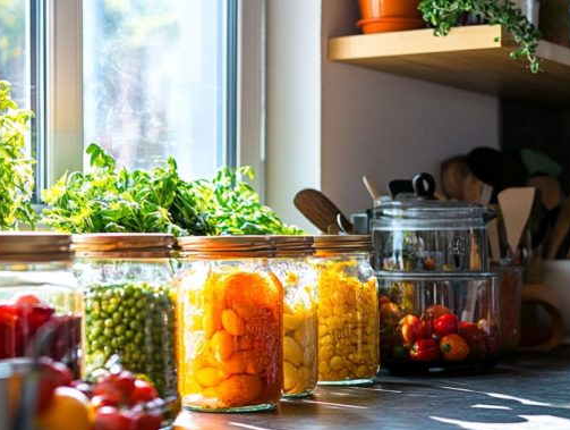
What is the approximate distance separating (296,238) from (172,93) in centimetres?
60

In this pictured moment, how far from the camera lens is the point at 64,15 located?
69.9 inches

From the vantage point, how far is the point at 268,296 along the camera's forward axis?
4.74ft

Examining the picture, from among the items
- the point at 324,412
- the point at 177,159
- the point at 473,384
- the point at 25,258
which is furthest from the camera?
the point at 177,159

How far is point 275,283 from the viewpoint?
1462 mm

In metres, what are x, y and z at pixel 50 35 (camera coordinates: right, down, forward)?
(-0.35, -0.26, 1.76)

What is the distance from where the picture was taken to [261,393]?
142 cm

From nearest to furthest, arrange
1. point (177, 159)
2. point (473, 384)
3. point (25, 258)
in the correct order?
point (25, 258) → point (473, 384) → point (177, 159)

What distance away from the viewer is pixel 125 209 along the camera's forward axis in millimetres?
1606

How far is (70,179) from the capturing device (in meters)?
1.67

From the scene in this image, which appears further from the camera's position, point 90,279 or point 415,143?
point 415,143

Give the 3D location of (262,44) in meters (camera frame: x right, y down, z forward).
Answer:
(-0.04, -0.31, 2.17)

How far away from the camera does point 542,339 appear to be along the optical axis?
2192 millimetres

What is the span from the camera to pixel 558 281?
234 cm

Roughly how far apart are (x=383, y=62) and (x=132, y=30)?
0.48m

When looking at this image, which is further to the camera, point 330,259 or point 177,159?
point 177,159

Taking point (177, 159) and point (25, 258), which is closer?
point (25, 258)

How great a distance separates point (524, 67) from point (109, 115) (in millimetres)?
792

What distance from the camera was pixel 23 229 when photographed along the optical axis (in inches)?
65.9

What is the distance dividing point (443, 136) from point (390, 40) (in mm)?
465

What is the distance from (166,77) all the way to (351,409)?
2.60 ft

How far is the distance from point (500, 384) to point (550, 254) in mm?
791

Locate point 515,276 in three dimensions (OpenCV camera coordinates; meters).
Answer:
(0.41, 0.11, 2.06)
